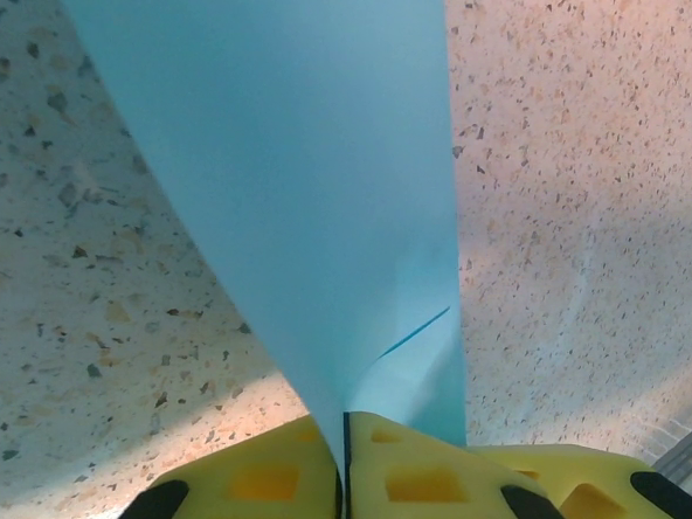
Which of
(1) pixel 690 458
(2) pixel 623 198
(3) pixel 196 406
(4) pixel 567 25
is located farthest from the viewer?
(1) pixel 690 458

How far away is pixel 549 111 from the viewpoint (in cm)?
14.2

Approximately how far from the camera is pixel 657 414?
319 millimetres

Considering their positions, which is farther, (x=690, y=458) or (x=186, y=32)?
(x=690, y=458)

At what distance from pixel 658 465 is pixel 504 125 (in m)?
0.376

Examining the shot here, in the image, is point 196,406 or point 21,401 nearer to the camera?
point 21,401

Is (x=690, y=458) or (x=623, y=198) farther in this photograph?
(x=690, y=458)

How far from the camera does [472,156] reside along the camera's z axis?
127 mm

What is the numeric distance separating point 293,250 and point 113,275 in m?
0.037

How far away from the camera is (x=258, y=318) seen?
0.101 m

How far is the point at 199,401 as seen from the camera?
98mm

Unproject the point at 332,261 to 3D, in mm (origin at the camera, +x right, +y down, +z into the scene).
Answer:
(-3, 0, 109)

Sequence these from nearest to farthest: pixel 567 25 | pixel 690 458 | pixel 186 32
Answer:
1. pixel 186 32
2. pixel 567 25
3. pixel 690 458

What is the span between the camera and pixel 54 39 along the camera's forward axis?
0.066 meters

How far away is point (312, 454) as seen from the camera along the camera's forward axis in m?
0.070

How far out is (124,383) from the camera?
8.7cm

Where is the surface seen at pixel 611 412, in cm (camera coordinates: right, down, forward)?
(15.3, 8.8, 26.0)

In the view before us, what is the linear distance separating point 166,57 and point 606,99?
148mm

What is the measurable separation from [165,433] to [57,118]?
0.064 m

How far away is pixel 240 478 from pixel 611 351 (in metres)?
0.224

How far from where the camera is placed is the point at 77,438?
3.32 inches

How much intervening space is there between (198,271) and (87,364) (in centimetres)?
2.6

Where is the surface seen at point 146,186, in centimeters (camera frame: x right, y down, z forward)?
(-3.5, -1.3, 7.9)
